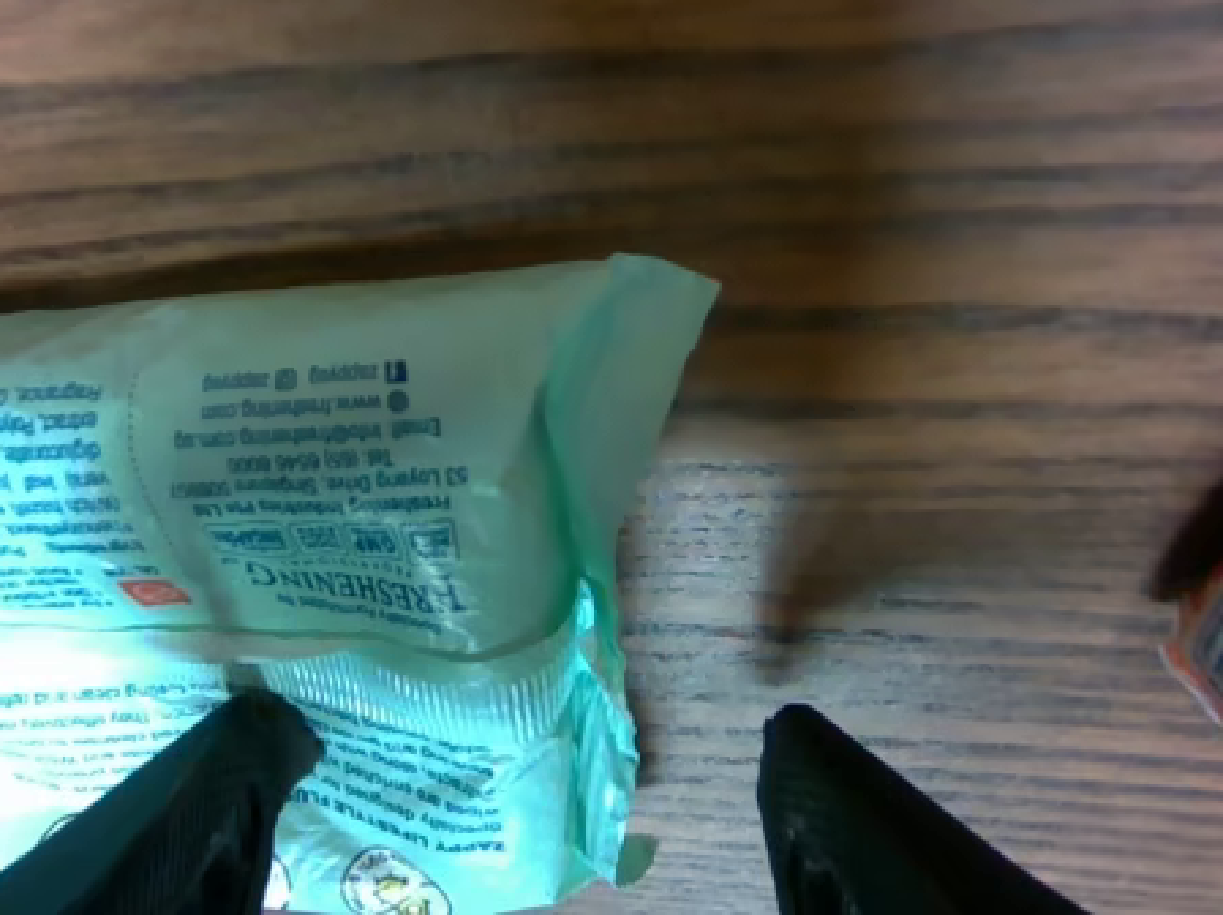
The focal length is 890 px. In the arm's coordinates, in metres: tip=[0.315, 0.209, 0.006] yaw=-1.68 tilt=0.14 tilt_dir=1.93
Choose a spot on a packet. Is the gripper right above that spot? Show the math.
Packet: pixel (42, 524)
Going straight down, the gripper lands at: (527, 745)
Gap right in the picture ≈ -0.047 m
Gap up in the picture ≈ 0.026 m
Picture right, in the arm's axes = (cos(yaw), sin(yaw)) = (cos(-1.68), sin(-1.68)) = (-0.109, -0.994)
Picture up, in the arm's axes = (-sin(yaw), cos(yaw)) = (0.994, -0.109)
Move = gap right × picture right + gap up × picture up = -0.047 × (-0.109, -0.994) + 0.026 × (0.994, -0.109) = (0.031, 0.044) m
New position = tip + move = (0.315, 0.209) + (0.031, 0.044) = (0.346, 0.253) m
Length of the move = √(0.031² + 0.044²) = 0.054 m
Lined up (within 0.02 m)? 0.054 ≥ 0.02, so no
